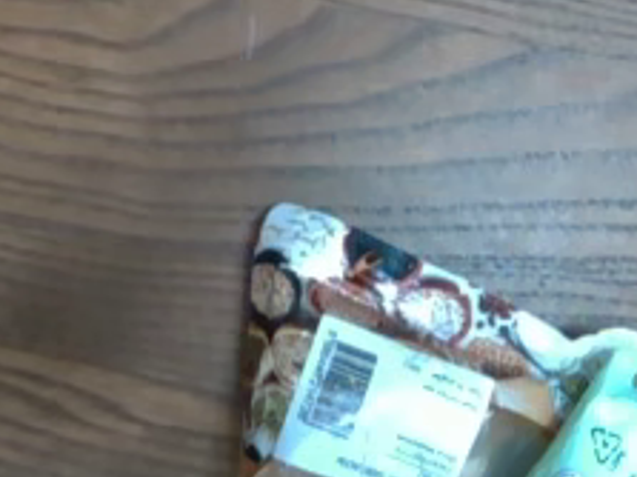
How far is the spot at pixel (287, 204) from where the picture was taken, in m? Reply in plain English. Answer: Its depth is about 0.263 m.
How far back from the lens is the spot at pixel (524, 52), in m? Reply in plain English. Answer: Around 0.281 m.
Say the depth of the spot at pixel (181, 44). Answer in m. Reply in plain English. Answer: Looks like 0.278 m.
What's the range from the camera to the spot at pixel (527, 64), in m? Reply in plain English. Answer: Somewhere near 0.281 m.
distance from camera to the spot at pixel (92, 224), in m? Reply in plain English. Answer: About 0.275 m from the camera.
